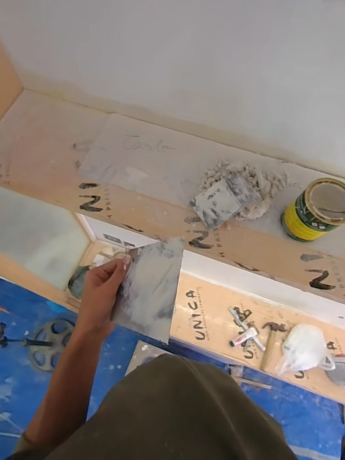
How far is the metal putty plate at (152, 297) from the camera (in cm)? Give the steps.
Edge pixels: (177, 237), (159, 341)
Actual span ~ 14.9 cm
Span in pixels = sqrt((177 - 159)**2 + (341 - 237)**2) = 106 px
Focal length ~ 250 px
Distance from the camera = focal length * actual span / span in pixels = 250 * 14.9 / 106 = 35.1 cm
